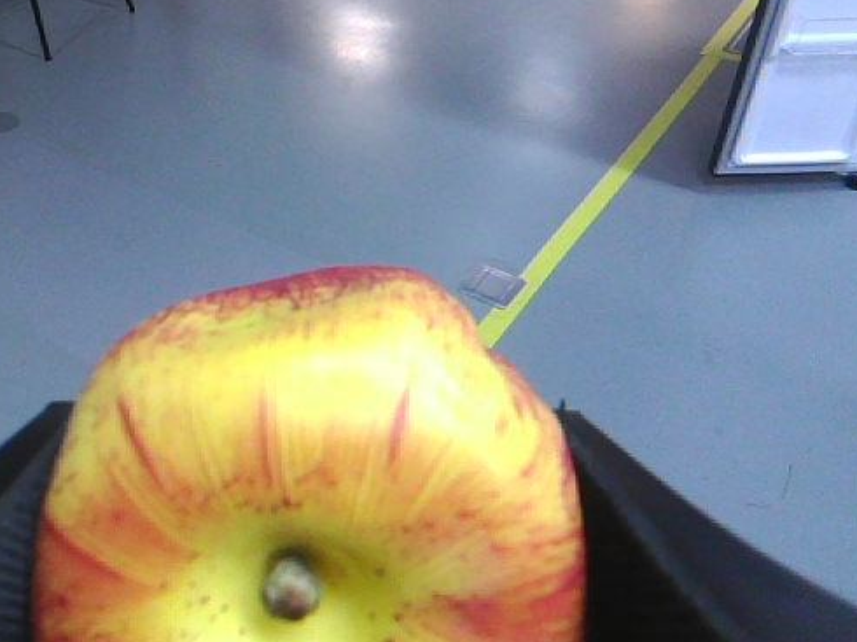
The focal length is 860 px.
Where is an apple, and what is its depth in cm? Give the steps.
Pixel: (310, 499)
Endpoints: (51, 482), (574, 482)
Apparent size = 574 − 51 = 523 px
Actual size ≈ 5.7 cm
Depth = focal length × actual size / apparent size = 860 × 5.7 / 523 = 9.4 cm
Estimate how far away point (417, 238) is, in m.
2.091
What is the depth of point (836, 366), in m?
1.724
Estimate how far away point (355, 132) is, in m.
2.509
